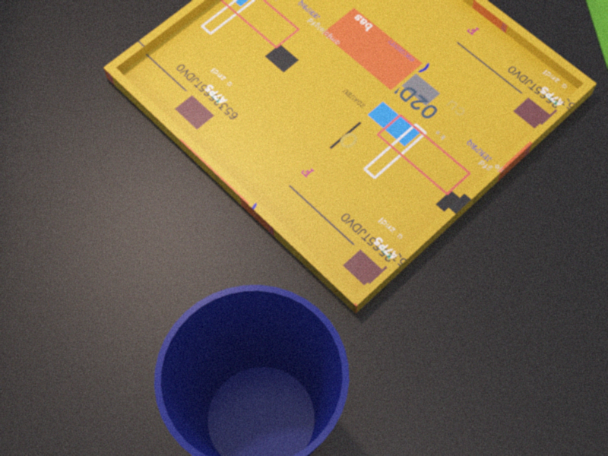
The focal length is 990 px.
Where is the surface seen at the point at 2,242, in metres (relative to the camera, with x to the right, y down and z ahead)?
(-0.174, 0.008, 0.575)

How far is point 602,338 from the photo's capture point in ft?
1.78

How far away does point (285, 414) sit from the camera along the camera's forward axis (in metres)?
0.52

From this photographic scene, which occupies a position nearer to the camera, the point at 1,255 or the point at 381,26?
the point at 1,255

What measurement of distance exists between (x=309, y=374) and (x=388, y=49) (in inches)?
8.82

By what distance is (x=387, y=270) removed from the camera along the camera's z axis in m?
0.55

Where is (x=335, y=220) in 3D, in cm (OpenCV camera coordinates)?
(1.8, -0.4, 57.3)

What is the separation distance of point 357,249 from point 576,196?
13.3cm

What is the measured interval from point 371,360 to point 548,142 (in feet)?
0.57

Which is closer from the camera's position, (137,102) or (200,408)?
(200,408)

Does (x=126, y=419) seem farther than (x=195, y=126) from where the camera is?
No

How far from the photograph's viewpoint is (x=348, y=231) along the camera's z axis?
1.871 feet

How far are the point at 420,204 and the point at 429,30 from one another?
12.4cm

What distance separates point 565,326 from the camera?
547 mm

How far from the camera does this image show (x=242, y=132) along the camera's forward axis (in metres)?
0.60

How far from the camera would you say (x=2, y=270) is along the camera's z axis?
56.7cm

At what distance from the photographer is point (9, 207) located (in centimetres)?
58.4
